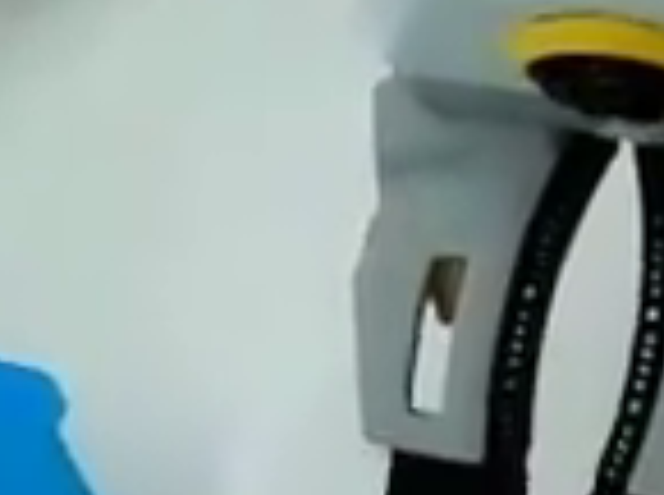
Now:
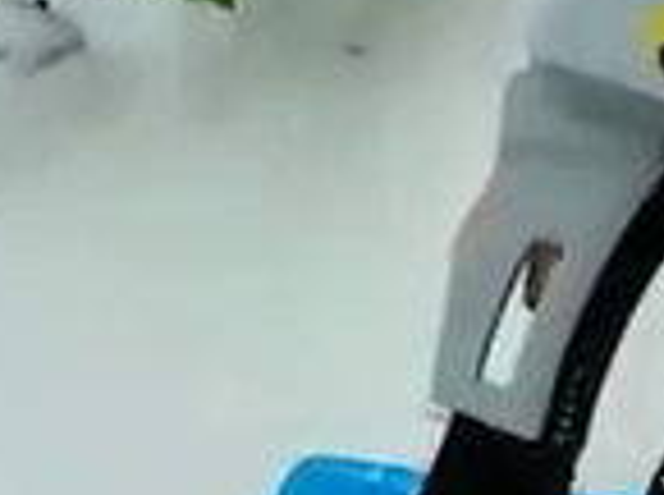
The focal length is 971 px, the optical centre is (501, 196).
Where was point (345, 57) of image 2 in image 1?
out of view
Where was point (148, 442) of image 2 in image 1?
out of view
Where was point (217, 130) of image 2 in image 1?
out of view
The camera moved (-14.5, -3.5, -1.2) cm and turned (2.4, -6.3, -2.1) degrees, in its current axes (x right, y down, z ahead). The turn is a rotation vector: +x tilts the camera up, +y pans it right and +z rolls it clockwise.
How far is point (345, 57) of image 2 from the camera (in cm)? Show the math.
Same point in image 1: out of view, so can't triangulate
Depth ~ 61.0 cm
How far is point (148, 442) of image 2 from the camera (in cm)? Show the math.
Same point in image 1: out of view, so can't triangulate
Depth ~ 35.4 cm
